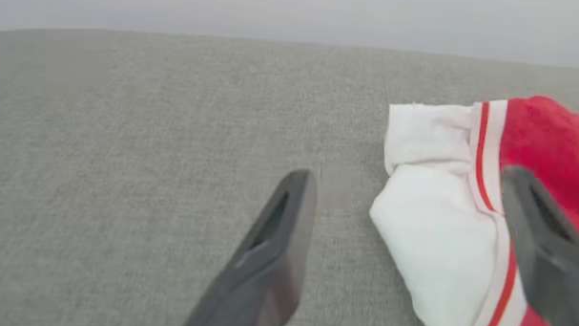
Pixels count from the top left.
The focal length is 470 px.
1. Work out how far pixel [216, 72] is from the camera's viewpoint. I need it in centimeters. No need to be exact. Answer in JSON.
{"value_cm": 36}
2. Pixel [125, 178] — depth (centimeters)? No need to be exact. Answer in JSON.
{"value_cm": 28}
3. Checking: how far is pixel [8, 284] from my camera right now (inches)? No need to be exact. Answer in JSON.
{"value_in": 9}
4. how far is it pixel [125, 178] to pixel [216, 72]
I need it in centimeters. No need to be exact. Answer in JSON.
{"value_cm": 11}
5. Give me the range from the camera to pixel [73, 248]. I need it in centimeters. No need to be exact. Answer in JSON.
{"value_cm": 24}
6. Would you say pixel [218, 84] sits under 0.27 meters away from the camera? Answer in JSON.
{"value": false}
